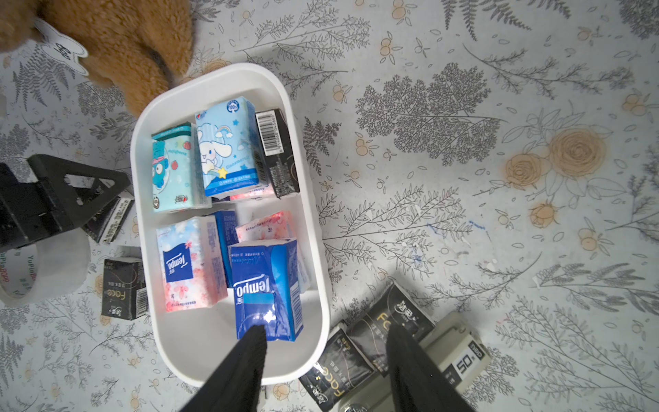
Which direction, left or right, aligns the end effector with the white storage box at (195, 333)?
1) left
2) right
1)
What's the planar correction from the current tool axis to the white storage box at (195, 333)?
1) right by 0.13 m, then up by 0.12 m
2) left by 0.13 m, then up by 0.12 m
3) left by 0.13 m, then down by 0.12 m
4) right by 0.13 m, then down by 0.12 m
3)
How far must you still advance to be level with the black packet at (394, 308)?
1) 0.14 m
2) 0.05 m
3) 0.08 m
3)
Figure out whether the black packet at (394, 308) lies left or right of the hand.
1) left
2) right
2)
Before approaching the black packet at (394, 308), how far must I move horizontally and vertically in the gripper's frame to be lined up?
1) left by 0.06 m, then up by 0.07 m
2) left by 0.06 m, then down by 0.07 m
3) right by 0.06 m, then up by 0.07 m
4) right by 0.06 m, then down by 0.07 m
4)
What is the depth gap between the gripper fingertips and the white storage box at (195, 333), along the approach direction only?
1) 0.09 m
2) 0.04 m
1)
